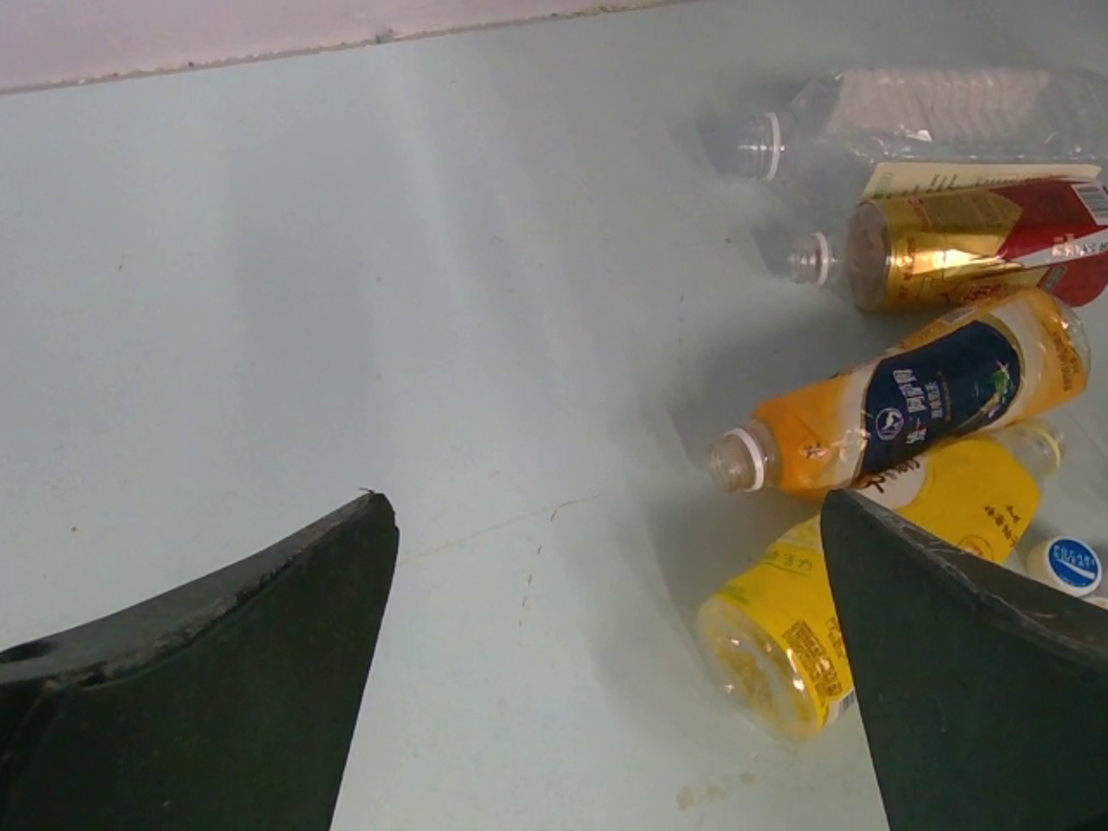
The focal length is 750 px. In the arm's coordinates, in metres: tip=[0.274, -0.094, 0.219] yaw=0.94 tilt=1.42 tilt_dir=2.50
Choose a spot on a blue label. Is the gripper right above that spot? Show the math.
Blue label: pixel (1069, 554)
Spot straight below the gripper: (583, 699)
Error right in the image ≈ 0.238 m
Error up in the image ≈ 0.065 m
Image right, in the arm's axes = (cos(yaw), sin(yaw)) = (cos(0.94), sin(0.94)) = (0.590, 0.808)
Image up, in the arm's axes = (-sin(yaw), cos(yaw)) = (-0.808, 0.590)
Move = error right * image right + error up * image up = 0.238 * (0.590, 0.808) + 0.065 * (-0.808, 0.590) = (0.088, 0.231) m
Goal = tip + move = (0.274, -0.094) + (0.088, 0.231) = (0.362, 0.137) m
Distance to move = sqrt(0.088^2 + 0.231^2) = 0.247 m
Lined up (within 0.02 m)? 0.247 >= 0.02, so no
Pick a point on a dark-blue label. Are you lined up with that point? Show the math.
Dark-blue label: pixel (940, 388)
Spot straight below the gripper: (583, 699)
Error right in the image ≈ 0.171 m
Error up in the image ≈ 0.134 m
Image right, in the arm's axes = (cos(yaw), sin(yaw)) = (cos(0.94), sin(0.94)) = (0.590, 0.808)
Image up, in the arm's axes = (-sin(yaw), cos(yaw)) = (-0.808, 0.590)
Move = error right * image right + error up * image up = 0.171 * (0.590, 0.808) + 0.134 * (-0.808, 0.590) = (-0.007, 0.217) m
Goal = tip + move = (0.274, -0.094) + (-0.007, 0.217) = (0.267, 0.123) m
Distance to move = sqrt((-0.007)^2 + 0.217^2) = 0.217 m
Lined up (within 0.02 m)? 0.217 >= 0.02, so no
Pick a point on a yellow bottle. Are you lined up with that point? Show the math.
Yellow bottle: pixel (987, 367)
Spot straight below the gripper: (583, 699)
Error right in the image ≈ 0.198 m
Error up in the image ≈ 0.147 m
Image right, in the arm's axes = (cos(yaw), sin(yaw)) = (cos(0.94), sin(0.94)) = (0.590, 0.808)
Image up, in the arm's axes = (-sin(yaw), cos(yaw)) = (-0.808, 0.590)
Move = error right * image right + error up * image up = 0.198 * (0.590, 0.808) + 0.147 * (-0.808, 0.590) = (-0.002, 0.247) m
Goal = tip + move = (0.274, -0.094) + (-0.002, 0.247) = (0.272, 0.153) m
Distance to move = sqrt((-0.002)^2 + 0.247^2) = 0.247 m
Lined up (within 0.02 m)? 0.247 >= 0.02, so no
